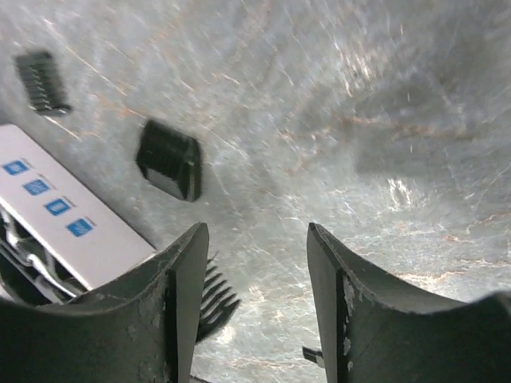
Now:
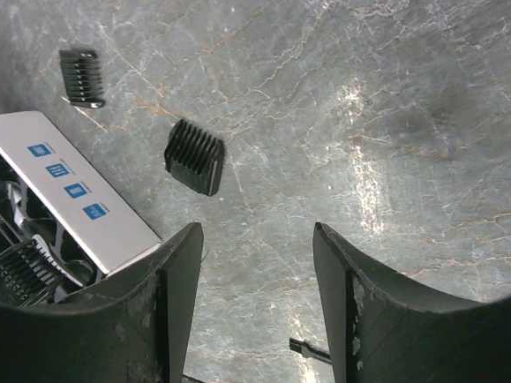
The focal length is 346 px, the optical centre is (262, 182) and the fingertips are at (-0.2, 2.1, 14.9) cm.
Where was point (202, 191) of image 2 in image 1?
[183, 198]
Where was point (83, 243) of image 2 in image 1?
[68, 264]
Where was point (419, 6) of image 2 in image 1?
out of view
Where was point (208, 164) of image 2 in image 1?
[185, 167]
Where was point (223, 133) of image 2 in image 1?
[195, 130]
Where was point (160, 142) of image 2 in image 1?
[133, 146]
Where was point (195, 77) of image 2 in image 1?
[154, 68]
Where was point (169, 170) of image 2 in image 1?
[146, 177]
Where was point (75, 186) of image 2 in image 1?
[57, 202]
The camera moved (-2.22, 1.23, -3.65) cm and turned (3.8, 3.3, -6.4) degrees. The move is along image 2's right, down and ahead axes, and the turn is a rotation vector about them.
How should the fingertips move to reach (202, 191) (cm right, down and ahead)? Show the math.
Same point in image 1: (183, 198)
Lens distortion: small
With the camera's turn undone = (183, 198) rotated by (-3.8, -3.3, 6.4) degrees = (159, 211)
Parallax in x = 159 - 202 = -43 px
Pixels from centre = 159 - 262 = -103 px
Depth = (focal length × move right - pixels from centre × move ahead) / parallax = (346 × (-2.22) - (-103) × (-3.65)) / (-43) = (-768.12 - 375.95) / (-43) = -1144.07 / (-43) = 26.6 cm
Right of the camera = (x - centre x) × depth / focal length = (202 - 262) × 26.6 / 346 = -4.6 cm
Down from the camera = (y - centre y) × depth / focal length = (191 - 182) × 26.6 / 346 = 0.7 cm
From the fingertips = (right, down, depth) - fingertips = (-4.6, 0.7, 26.6) - (-0.2, 2.1, 14.9) = (-4.4, -1.4, 11.7) cm
Between the fingers? no
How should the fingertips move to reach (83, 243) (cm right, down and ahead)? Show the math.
Same point in image 1: (68, 264)
Lens distortion: small
With the camera's turn undone = (68, 264) rotated by (-3.8, -3.3, 6.4) degrees = (28, 267)
Parallax in x = 28 - 83 = -55 px
Pixels from centre = 28 - 262 = -234 px
Depth = (focal length × move right - pixels from centre × move ahead) / parallax = (346 × (-2.22) - (-234) × (-3.65)) / (-55) = (-768.12 - 854.1) / (-55) = -1622.22 / (-55) = 29.5 cm
Right of the camera = (x - centre x) × depth / focal length = (83 - 262) × 29.5 / 346 = -15.3 cm
Down from the camera = (y - centre y) × depth / focal length = (243 - 182) × 29.5 / 346 = 5.2 cm
From the fingertips = (right, down, depth) - fingertips = (-15.3, 5.2, 29.5) - (-0.2, 2.1, 14.9) = (-15.1, 3.1, 14.6) cm
Between the fingers? no
